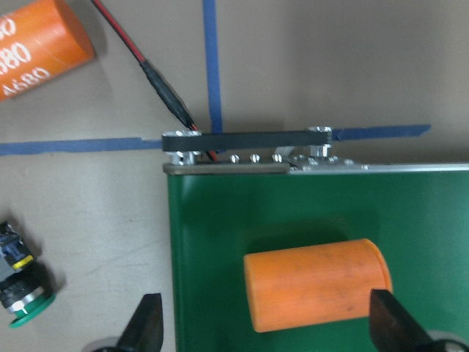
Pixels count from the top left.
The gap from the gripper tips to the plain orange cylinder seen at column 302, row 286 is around 5 cm.
